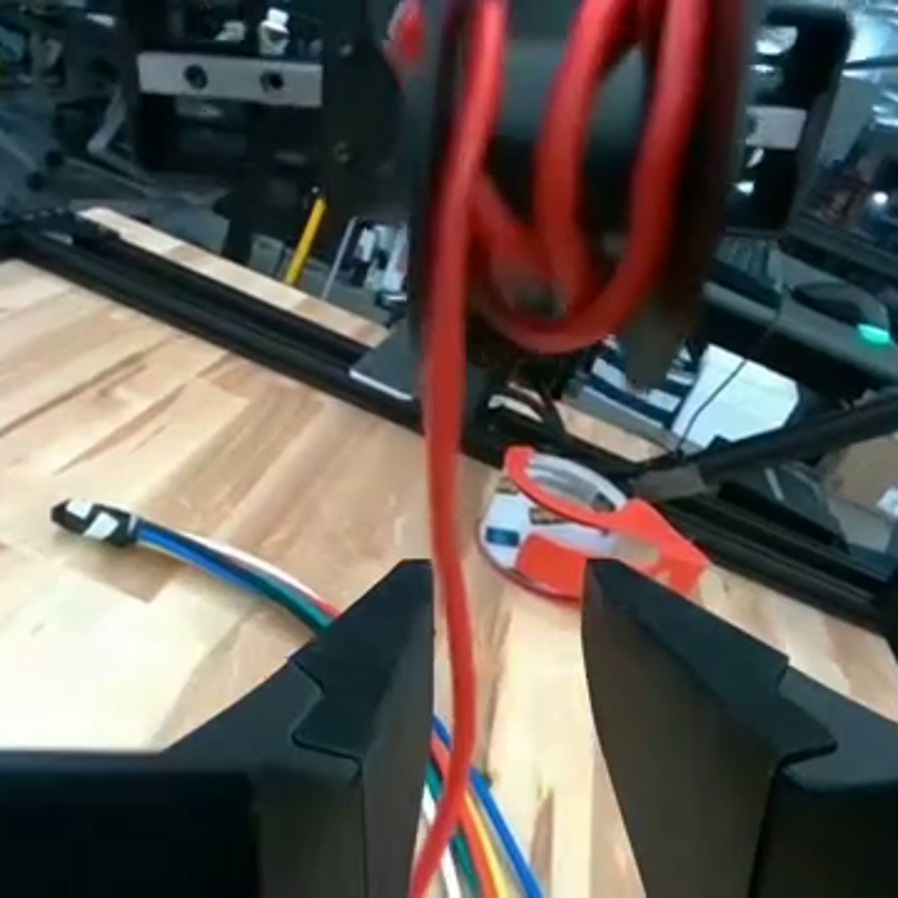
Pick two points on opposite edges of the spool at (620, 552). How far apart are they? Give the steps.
Real size ≈ 12.9 cm
Endpoints: (490, 501), (696, 583)
Size in pixels = √((696 - 490)² + (583 - 501)²) = 222 px
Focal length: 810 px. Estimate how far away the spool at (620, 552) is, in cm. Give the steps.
Distance = focal length × real size / size in pixels = 810 × 12.9 / 222 = 47.1 cm
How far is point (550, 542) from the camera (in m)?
0.464
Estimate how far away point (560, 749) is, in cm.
38.2
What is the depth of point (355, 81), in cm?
19.5
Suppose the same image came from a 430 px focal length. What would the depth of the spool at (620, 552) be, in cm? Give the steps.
Distance = focal length × real size / size in pixels = 430 × 12.9 / 222 = 25.0 cm
